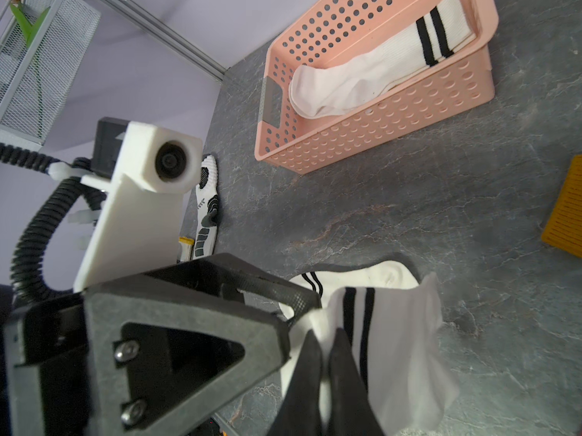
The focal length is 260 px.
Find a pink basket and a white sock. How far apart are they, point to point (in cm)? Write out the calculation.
Pink basket: pixel (301, 144), depth ~ 32.3 cm
White sock: pixel (326, 92), depth ~ 41.2 cm
Offset across the image ~ 9.9 cm
Depth offset = 41.2 - 32.3 = 8.9 cm
Distance = sqrt(offset across the image**2 + depth offset**2) = sqrt(9.9**2 + 8.9**2) = 13.3 cm
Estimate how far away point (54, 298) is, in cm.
9.7
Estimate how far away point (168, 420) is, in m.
0.089
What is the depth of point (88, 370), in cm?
9.4
